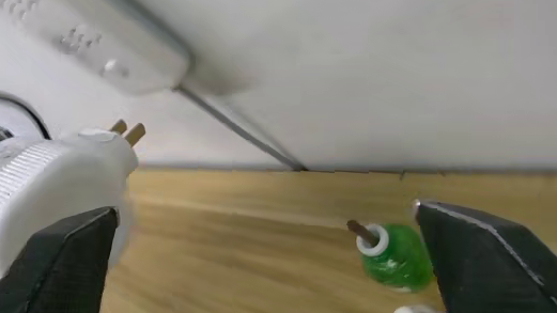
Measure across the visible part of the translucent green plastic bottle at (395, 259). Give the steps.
Real span ≈ 4.2 cm
Opposite edges: (395, 224), (395, 288)
Span in pixels = 288 - 224 = 64 px
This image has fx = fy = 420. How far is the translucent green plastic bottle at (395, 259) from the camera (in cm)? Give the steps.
Distance from the camera = focal length × real span / span in pixels = 420 × 4.2 / 64 = 27.6 cm
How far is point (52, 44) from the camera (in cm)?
29.7
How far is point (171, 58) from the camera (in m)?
0.28
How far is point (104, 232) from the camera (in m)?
0.09
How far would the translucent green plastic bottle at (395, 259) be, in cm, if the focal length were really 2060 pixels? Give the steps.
Distance from the camera = focal length × real span / span in pixels = 2060 × 4.2 / 64 = 135.2 cm
